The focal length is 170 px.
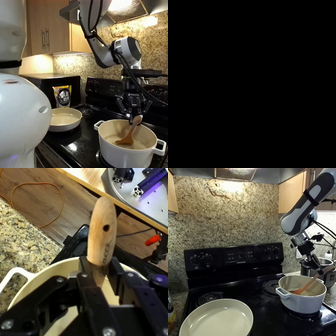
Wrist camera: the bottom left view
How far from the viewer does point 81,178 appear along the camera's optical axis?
18.01 inches

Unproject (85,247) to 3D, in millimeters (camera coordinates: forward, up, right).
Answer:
(389, 11, 3)

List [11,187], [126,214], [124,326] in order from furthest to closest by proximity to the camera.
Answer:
[11,187] → [126,214] → [124,326]

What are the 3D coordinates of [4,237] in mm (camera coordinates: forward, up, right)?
(419, 38, -202)

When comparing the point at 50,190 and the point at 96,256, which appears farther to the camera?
the point at 50,190

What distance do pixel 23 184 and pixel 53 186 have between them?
0.250 metres

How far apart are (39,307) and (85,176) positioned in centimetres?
43.7

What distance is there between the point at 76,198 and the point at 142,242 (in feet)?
2.119

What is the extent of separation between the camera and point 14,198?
136.2 centimetres

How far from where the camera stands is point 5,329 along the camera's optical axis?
0.076m

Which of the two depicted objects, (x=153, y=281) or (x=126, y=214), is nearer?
(x=153, y=281)

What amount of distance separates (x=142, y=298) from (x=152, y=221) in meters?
0.400

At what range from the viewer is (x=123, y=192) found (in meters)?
0.452

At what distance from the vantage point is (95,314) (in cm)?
7.9

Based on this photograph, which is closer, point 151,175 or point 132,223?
point 151,175

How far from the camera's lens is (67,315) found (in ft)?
1.095

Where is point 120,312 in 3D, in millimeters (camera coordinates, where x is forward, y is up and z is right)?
(94, -33, 19)

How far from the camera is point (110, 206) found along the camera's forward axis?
13.7cm

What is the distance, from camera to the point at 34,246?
42.5cm

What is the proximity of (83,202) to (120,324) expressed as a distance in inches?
56.49

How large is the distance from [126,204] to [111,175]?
90 millimetres

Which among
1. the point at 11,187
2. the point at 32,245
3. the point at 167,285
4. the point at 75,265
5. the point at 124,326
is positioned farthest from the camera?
the point at 11,187

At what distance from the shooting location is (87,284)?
4.59 inches
